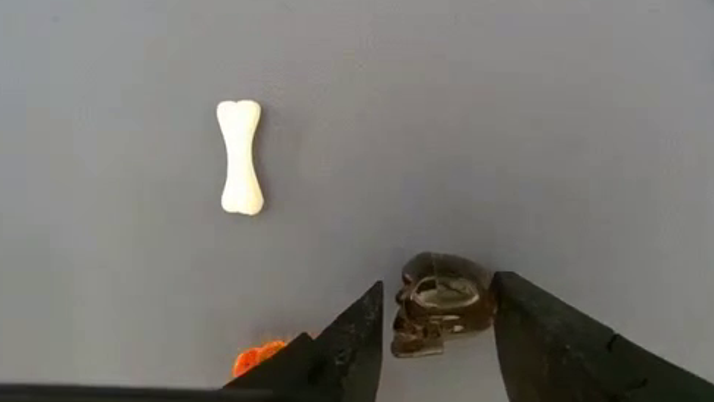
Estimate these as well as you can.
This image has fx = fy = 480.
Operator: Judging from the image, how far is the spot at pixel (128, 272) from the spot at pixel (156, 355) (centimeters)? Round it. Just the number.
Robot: 2
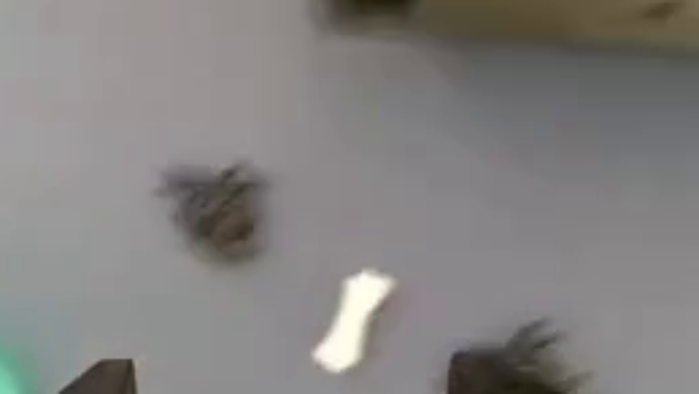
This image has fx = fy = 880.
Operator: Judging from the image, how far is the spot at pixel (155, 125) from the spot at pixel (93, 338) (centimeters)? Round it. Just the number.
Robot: 6
